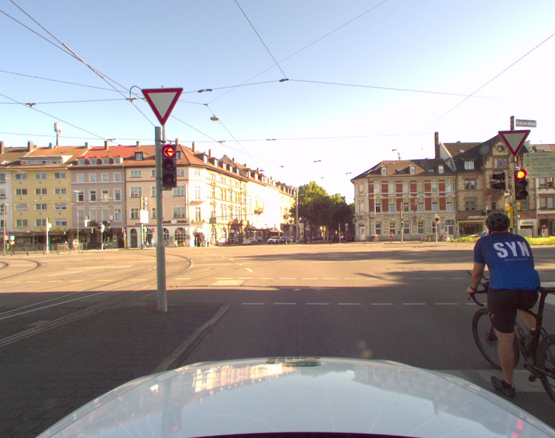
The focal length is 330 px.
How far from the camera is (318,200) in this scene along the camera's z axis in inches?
2721

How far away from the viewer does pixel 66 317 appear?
19.8ft

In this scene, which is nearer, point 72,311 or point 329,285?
point 72,311

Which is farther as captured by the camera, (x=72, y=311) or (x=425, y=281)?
(x=425, y=281)

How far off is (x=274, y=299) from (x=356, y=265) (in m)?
8.00

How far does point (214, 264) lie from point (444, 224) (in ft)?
169

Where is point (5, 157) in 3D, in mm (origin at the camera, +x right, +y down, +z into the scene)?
(-50822, -11190, 64038)

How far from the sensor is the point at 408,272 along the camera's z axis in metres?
11.9

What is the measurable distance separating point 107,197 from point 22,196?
50.4ft

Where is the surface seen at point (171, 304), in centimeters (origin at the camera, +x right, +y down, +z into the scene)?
(-220, 177, 686)

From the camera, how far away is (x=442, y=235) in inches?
2016

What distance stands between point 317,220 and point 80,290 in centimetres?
7106

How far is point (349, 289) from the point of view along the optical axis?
28.5ft

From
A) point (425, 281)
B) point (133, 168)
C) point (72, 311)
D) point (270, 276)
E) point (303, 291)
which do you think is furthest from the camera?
point (133, 168)

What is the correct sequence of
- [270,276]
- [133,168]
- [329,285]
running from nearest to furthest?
[329,285]
[270,276]
[133,168]

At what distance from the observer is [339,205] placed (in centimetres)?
7889

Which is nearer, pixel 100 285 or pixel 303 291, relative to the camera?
pixel 303 291

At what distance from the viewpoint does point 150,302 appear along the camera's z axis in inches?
282

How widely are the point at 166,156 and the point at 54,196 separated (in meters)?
65.4

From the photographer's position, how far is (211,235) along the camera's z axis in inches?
2453

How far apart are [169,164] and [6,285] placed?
26.8 feet

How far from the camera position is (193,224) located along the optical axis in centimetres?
5873

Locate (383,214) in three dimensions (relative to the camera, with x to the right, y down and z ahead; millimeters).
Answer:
(18428, -670, 56737)
